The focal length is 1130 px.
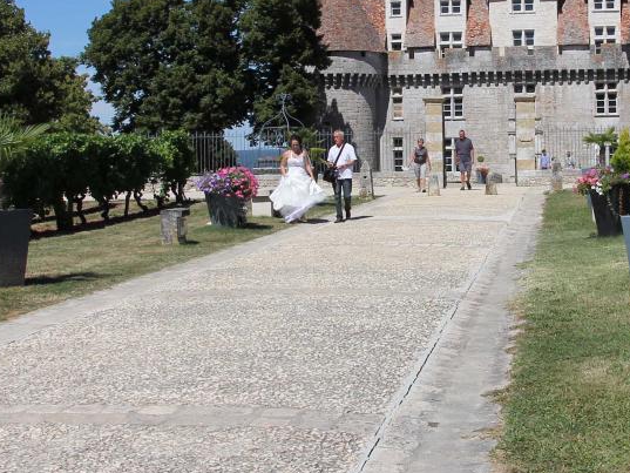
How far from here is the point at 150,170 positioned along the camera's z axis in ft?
95.4

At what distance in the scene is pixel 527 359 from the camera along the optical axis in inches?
320

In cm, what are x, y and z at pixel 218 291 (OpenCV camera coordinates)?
(-107, 61, 1269)

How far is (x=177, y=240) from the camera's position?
1870 cm

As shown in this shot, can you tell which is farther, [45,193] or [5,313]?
[45,193]

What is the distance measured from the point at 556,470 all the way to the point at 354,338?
13.7 ft

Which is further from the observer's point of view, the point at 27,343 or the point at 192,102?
the point at 192,102

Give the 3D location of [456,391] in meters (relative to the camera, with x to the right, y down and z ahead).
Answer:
(0.95, 1.03, 7.53)

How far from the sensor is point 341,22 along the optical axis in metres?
54.7

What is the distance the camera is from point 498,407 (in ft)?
22.7

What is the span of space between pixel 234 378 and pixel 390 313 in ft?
10.3

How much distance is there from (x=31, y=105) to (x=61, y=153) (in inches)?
1281

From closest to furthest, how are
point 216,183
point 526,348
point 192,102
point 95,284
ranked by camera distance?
point 526,348 → point 95,284 → point 216,183 → point 192,102

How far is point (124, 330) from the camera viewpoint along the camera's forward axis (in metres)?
10.2

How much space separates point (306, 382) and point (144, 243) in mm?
11882

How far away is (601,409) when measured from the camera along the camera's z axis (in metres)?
6.42

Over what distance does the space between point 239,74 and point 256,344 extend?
39.3m

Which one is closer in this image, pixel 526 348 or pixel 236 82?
pixel 526 348

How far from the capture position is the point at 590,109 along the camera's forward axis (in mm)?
57259

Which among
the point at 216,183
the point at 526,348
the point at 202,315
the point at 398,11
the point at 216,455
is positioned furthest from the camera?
the point at 398,11

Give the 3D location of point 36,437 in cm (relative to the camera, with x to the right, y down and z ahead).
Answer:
(-156, 113, 648)

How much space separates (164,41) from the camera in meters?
47.4

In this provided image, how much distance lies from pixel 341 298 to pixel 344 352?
2973 mm
